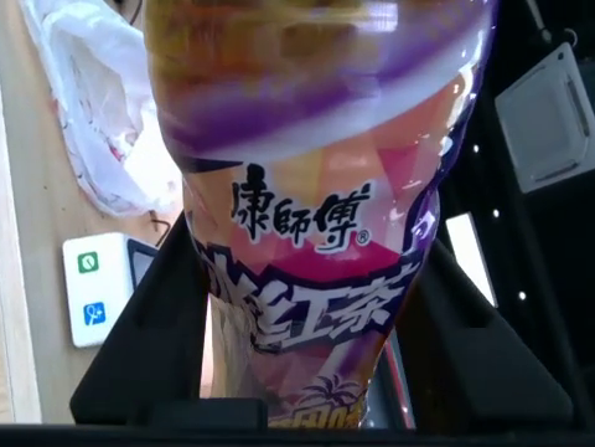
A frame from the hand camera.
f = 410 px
Prompt: Tell me the distance from the viewpoint to point (46, 407). Give it in centimeters.
Response: Point (46, 407) sits about 28.7 cm away.

Prompt: Does the camera see point (506, 355) from a shorter distance than point (3, 29)? Write 1 for yes and 0 for no.
Response: 1

Prompt: The scanner at (102, 292) is how far from the camera in centimeters?
Response: I'd say 34.3 cm.

Prompt: In this picture, how far from the camera is point (113, 116) in centimeters?
Response: It's roughly 63.3 cm from the lens.

Prompt: What's the distance to point (112, 35) from the camera position in centimeters?
Response: Point (112, 35) sits about 53.7 cm away.

Prompt: What is the Euclidean distance between the scanner at (102, 292) and point (112, 35) in centimeters?
Response: 38.0 cm

Prompt: Give me the depth of point (83, 71). Give it in centimeters.
Response: It's about 54.5 cm away.

